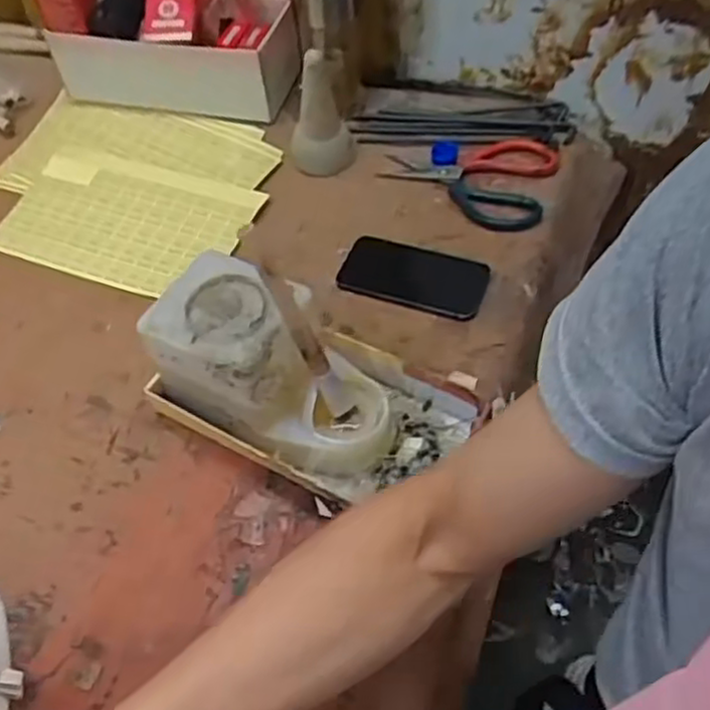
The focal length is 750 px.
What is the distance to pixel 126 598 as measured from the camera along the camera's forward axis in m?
0.586

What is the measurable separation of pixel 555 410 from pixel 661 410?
5.0 cm

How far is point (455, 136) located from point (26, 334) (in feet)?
1.757

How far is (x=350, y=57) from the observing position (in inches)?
36.89

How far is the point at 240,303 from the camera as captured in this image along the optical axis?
612 mm

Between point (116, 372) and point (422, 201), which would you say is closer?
point (116, 372)

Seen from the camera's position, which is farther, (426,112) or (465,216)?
(426,112)

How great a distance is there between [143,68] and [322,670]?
2.415 ft

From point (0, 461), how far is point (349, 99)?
61.8 centimetres

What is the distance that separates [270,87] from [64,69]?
262 millimetres

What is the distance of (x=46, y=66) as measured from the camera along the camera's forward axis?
100.3 cm

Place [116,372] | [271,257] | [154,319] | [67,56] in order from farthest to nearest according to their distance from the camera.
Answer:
[67,56], [271,257], [116,372], [154,319]

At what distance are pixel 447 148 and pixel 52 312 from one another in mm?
482

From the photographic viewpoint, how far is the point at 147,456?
2.194 ft

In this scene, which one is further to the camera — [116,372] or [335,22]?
[335,22]

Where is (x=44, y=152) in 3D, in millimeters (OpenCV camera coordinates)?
(-379, -248, 919)

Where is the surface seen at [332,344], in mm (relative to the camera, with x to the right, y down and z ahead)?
(-20, -10, 681)

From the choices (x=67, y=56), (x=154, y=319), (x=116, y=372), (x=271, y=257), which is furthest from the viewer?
(x=67, y=56)

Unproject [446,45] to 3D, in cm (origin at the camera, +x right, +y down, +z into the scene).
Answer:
(11.5, -38.9, 94.7)

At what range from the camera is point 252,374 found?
0.574m

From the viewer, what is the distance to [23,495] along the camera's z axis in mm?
654

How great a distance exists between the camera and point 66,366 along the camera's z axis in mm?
731

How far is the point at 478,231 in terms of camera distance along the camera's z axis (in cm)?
81.2
